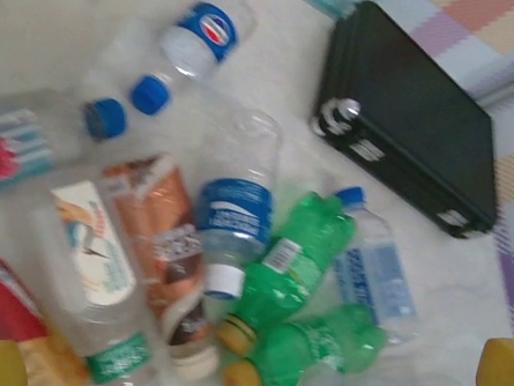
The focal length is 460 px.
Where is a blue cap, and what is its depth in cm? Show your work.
Pixel: (151, 94)
Edges: (137, 83), (162, 108)
Size in the image = √((162 - 137)² + (108 - 83)²) = 35 px
Physical size ≈ 2.9 cm
Depth = focal length · physical size / size in the image = 460 · 2.9 / 35 = 38.1 cm
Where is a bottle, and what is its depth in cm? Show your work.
Pixel: (282, 281)
Edges: (228, 347), (340, 202)
Size in the image = √((340 - 228)² + (347 - 202)²) = 183 px
Physical size ≈ 15.9 cm
Depth = focal length · physical size / size in the image = 460 · 15.9 / 183 = 40.0 cm
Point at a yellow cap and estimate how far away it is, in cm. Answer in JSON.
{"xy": [244, 385], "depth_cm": 32.7}
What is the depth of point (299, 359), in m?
0.350
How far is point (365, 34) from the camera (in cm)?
54.1
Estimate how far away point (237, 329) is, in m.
0.357
